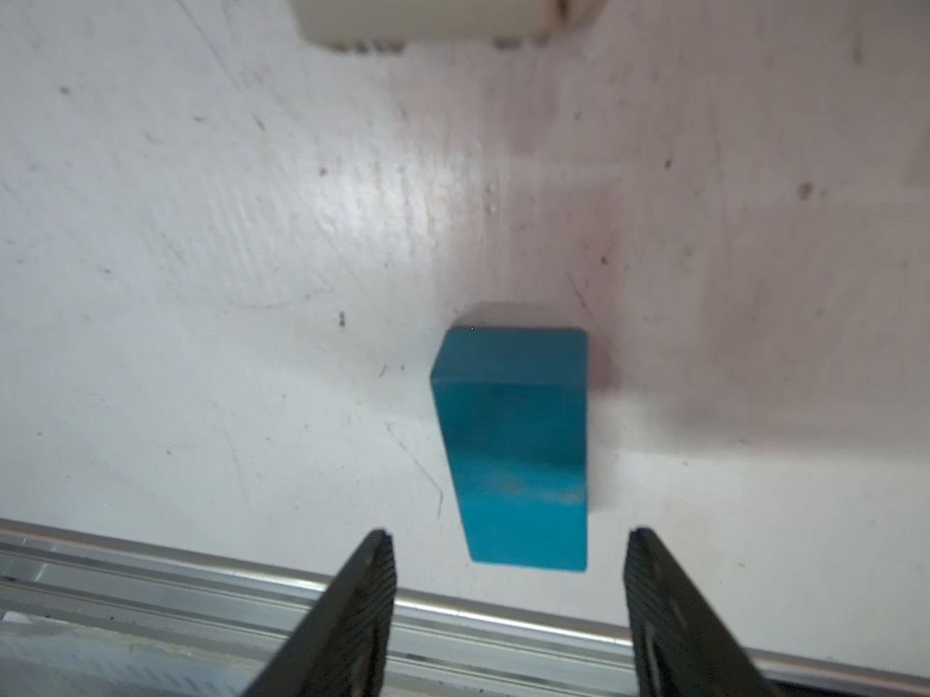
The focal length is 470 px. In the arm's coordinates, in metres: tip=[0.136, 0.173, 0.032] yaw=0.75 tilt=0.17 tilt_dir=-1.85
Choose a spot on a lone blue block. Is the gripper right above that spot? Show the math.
Lone blue block: pixel (512, 442)
Spot straight below the gripper: (527, 509)
Offset right in the picture ~ -0.003 m
Offset up in the picture ~ 0.019 m
Picture right, in the arm's axes = (cos(yaw), sin(yaw)) = (cos(0.75), sin(0.75)) = (0.732, 0.682)
Picture up, in the arm's axes = (-sin(yaw), cos(yaw)) = (-0.682, 0.732)
Move = offset right * picture right + offset up * picture up = -0.003 * (0.732, 0.682) + 0.019 * (-0.682, 0.732) = (-0.015, 0.012) m
Target = tip + move = (0.136, 0.173) + (-0.015, 0.012) = (0.121, 0.185) m
Distance to move = sqrt((-0.015)**2 + 0.012**2) = 0.019 m
Lined up (within 0.02 m)? 0.019 < 0.02, so yes
